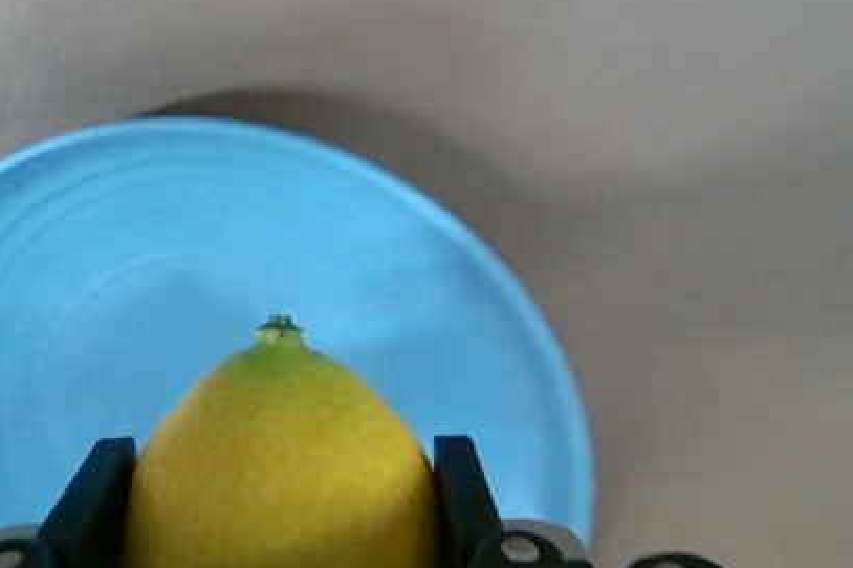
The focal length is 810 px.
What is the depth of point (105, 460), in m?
0.145
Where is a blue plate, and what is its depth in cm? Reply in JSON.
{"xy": [89, 275], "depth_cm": 22.5}
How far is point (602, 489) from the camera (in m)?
0.231
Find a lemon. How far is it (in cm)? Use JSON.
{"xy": [279, 535], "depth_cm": 12.6}
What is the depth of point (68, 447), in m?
0.240
